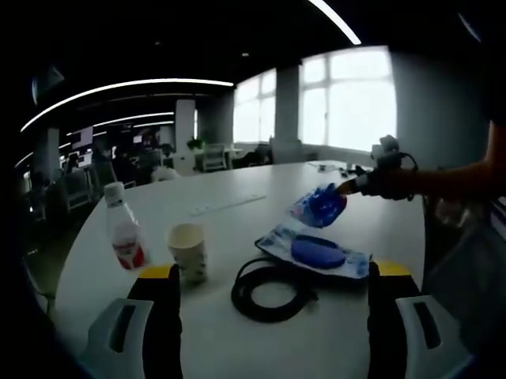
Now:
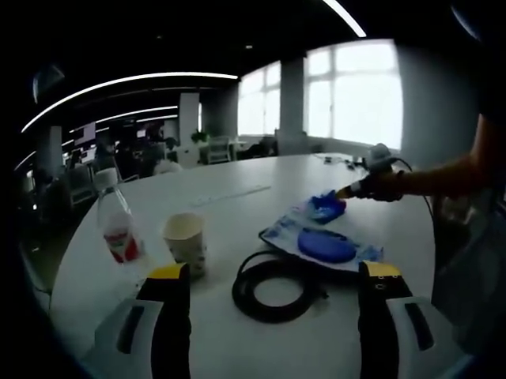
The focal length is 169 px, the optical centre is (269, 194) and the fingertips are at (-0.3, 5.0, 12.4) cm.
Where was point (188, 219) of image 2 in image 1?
[190, 229]
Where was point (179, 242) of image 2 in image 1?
[182, 251]
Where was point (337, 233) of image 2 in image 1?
[329, 241]
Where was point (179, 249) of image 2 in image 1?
[182, 257]
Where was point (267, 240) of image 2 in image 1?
[262, 248]
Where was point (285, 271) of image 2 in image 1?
[280, 276]
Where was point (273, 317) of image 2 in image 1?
[268, 317]
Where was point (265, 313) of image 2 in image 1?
[261, 313]
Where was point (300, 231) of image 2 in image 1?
[293, 239]
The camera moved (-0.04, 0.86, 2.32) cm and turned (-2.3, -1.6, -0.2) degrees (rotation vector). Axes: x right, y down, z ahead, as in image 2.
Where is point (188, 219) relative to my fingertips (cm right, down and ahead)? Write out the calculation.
In image 1: (190, 229)
Lens distortion: small
Without the rotation = (190, 229) rotated by (2.3, 1.6, 0.2) degrees = (196, 221)
Shift in x = 196 - 188 = 8 px, too small to triangulate
Estimated depth ≈ 23.4 cm
Right of the camera ≈ -12.4 cm
Down from the camera ≈ 3.9 cm
Offset = (right, down, depth) - fingertips = (-12.4, 3.9, 23.4) - (-0.3, 5.0, 12.4) = (-12.1, -1.1, 11.0) cm
Between the fingers? no
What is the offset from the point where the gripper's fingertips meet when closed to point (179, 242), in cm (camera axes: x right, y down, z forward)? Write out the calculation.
In image 1: (182, 251)
Lens distortion: too large to triangulate
Estimated depth ≈ 17.9 cm
Right of the camera ≈ -11.1 cm
Down from the camera ≈ 6.0 cm
Offset = (right, down, depth) - fingertips = (-11.1, 6.0, 17.9) - (-0.3, 5.0, 12.4) = (-10.8, 1.0, 5.5) cm
Between the fingers? no
